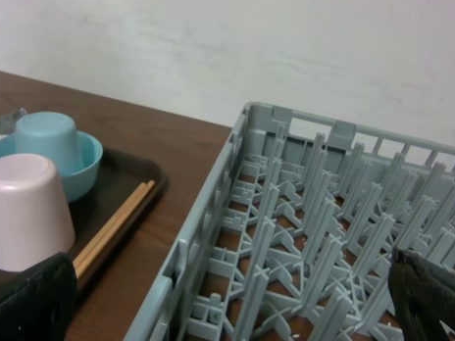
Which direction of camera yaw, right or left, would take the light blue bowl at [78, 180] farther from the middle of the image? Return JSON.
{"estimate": "right"}
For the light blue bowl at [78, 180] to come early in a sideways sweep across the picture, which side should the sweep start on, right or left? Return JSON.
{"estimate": "left"}
